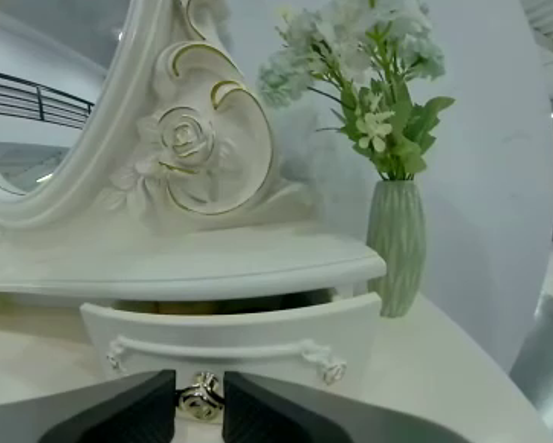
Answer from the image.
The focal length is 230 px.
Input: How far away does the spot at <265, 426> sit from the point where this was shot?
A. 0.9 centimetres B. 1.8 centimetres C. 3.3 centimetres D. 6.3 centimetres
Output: D
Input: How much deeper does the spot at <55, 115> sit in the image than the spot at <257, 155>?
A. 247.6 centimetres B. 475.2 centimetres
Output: A
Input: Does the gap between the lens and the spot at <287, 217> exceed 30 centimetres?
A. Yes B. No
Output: B
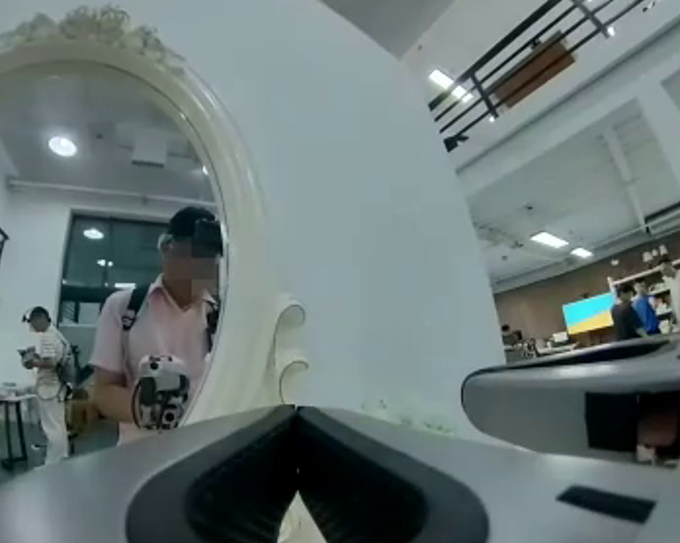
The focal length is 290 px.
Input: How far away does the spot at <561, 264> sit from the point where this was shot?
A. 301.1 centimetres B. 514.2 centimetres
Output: B
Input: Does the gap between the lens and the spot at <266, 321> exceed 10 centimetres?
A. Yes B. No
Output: A
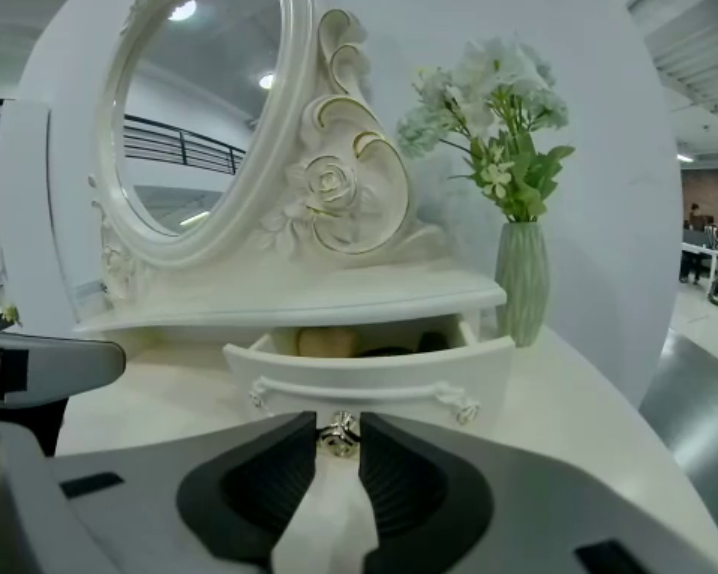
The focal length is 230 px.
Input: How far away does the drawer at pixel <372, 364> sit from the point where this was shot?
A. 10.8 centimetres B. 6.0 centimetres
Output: A
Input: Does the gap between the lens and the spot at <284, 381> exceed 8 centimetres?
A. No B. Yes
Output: B
